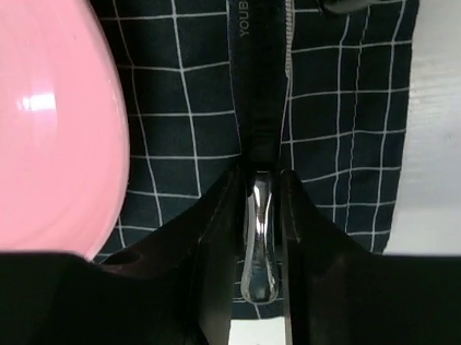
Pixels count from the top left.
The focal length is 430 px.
(1) Ignoring left-right and up-down, how far ahead of the fingers along the approach axis is the plate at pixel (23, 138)? Tell me briefly.
Solution: Still 1.2 centimetres.
(2) Where does the plate sit laterally compared with the fingertips? Tell me briefly.
Solution: Maybe 8.4 centimetres left.
